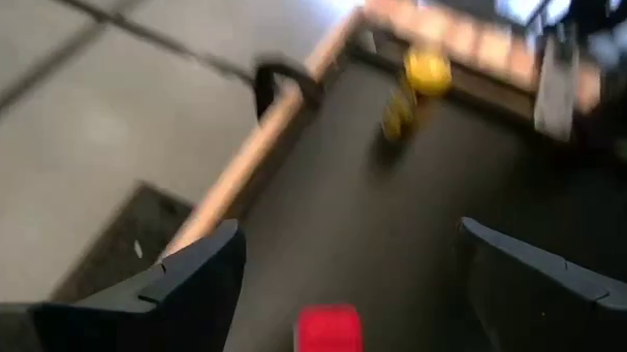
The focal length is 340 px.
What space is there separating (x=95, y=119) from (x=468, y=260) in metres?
1.669

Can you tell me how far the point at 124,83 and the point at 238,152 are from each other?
66.0cm

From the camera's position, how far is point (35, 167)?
1293 mm

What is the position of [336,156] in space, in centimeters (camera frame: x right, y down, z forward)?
(2.9, -2.5, 42.6)

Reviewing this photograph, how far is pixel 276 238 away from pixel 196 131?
1196 mm

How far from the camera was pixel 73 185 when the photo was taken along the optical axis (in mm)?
1272

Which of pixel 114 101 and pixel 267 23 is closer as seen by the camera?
pixel 114 101

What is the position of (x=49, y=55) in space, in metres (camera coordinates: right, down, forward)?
(-1.242, -0.567, 1.577)

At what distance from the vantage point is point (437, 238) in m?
0.385

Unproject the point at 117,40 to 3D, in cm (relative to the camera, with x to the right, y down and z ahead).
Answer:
(-97.2, -67.0, 166.2)

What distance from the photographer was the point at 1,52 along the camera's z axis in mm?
1558

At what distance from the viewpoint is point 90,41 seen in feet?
5.387

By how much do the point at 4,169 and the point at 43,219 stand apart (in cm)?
28.6

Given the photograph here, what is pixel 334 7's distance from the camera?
1.947 metres

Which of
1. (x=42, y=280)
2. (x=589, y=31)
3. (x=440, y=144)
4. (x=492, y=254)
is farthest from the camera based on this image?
(x=42, y=280)

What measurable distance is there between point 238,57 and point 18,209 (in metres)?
1.100

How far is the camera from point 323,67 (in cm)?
47.3

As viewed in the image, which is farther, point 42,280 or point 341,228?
point 42,280

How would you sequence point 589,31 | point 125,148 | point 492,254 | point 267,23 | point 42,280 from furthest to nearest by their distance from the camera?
point 267,23 → point 125,148 → point 42,280 → point 589,31 → point 492,254

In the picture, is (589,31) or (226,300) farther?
(589,31)

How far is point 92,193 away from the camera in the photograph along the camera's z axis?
1263 mm

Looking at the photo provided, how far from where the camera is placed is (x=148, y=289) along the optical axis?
0.062 m

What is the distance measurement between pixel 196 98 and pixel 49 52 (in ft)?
2.489
